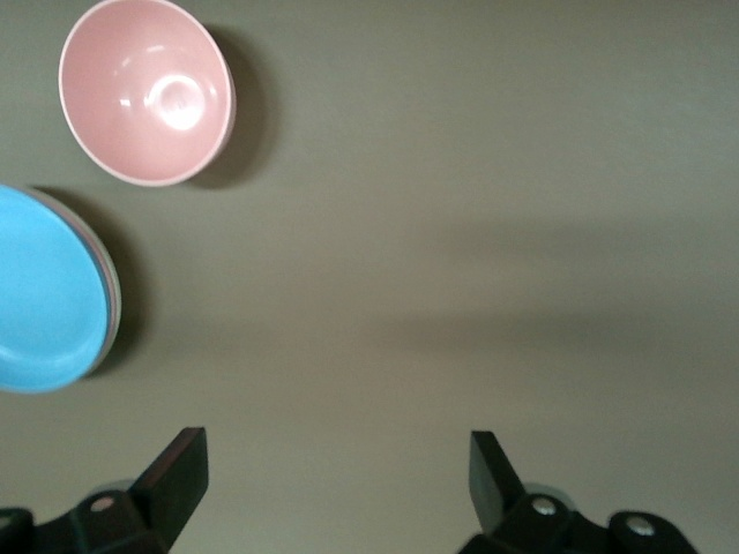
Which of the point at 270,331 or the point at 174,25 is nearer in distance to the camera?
the point at 174,25

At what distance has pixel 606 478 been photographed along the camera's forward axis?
0.439m

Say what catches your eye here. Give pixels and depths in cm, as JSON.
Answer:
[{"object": "blue plate", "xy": [46, 290], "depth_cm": 42.3}]

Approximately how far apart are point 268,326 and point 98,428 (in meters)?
0.229

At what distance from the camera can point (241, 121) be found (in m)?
0.387

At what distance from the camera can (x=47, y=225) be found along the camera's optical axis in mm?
403

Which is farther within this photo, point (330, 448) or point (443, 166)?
point (330, 448)

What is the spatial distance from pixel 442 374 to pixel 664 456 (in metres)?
0.231

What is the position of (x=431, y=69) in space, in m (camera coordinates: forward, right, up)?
(0.365, 0.048, 0.172)

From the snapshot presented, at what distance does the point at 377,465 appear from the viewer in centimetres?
45.6

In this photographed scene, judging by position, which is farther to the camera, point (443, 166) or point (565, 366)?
point (565, 366)

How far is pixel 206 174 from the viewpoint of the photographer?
40.1 centimetres

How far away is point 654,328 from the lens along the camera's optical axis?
40.0 cm

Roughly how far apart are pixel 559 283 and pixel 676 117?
161 millimetres

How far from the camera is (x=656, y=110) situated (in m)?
0.358

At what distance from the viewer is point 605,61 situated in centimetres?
35.3

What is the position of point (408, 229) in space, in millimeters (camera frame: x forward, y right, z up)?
(395, 31, 44)

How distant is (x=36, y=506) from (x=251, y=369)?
0.317 meters
